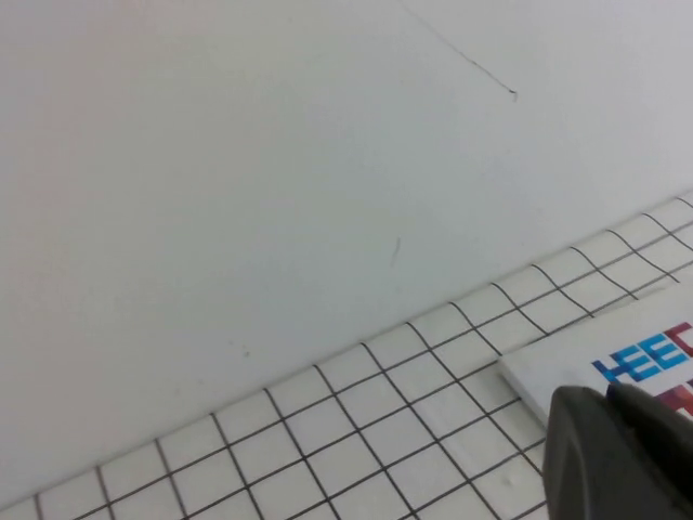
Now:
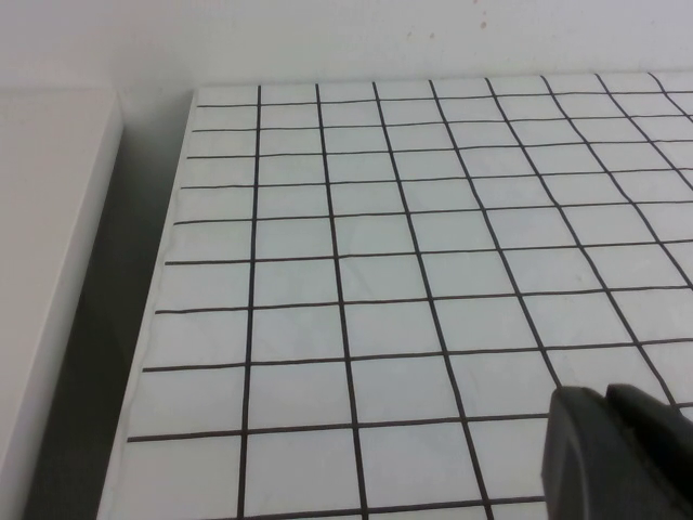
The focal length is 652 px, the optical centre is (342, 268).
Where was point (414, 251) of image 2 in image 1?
out of view
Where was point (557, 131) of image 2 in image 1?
[336, 454]
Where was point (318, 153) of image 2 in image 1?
out of view
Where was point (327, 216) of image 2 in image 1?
out of view
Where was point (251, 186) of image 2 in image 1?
out of view
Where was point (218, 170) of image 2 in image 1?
out of view
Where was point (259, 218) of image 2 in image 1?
out of view
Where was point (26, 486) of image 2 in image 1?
out of view
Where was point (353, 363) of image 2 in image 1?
out of view
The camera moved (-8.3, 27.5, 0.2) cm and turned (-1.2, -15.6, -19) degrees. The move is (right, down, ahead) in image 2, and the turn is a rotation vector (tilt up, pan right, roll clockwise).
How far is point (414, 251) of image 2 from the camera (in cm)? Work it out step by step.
Match in image 1: out of view, so can't triangulate
Depth by eye ≈ 41.9 cm
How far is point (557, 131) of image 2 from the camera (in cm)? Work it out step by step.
Match in image 1: (336, 454)
Lens distortion: small
With the camera's turn undone = (336, 454) rotated by (1.2, 15.6, 19) degrees = (453, 461)
Shift in y = 461 − 131 = 330 px
Pixels from centre = 461 − 268 = 193 px
Depth = (focal length × move down − pixels from centre × move ahead) / shift = (652 × 27.5 − 193 × 0.2) / 330 = (17930 − 38.6) / 330 = 17891.4 / 330 = 54.2 cm
